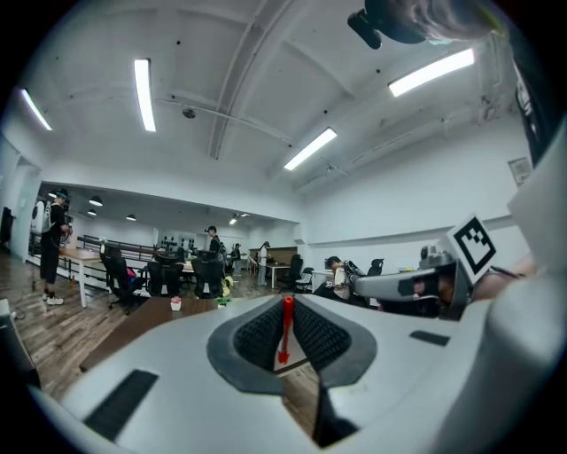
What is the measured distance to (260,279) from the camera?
4.634m

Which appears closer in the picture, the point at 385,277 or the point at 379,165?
the point at 385,277

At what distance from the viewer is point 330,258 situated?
95.54 inches

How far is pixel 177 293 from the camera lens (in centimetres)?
167.2

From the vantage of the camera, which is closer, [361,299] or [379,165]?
[361,299]

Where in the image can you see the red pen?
(286, 326)

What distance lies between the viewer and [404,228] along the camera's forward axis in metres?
1.961

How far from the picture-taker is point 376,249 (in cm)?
245.5

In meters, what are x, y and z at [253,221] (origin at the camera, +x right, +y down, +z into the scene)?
(-1.402, -0.270, 5.672)

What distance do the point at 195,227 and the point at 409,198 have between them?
6.258 m

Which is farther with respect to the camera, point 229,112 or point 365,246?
point 365,246

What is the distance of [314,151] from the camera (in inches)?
83.17

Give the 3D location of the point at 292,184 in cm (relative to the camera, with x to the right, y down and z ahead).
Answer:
(21.6, -139.7, 424.4)

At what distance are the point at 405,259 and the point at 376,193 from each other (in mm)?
1428

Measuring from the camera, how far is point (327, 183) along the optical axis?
3.568m

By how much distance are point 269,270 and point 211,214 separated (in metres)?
3.337

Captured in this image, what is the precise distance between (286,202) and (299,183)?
0.700m

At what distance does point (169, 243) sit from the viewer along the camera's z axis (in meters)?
3.999
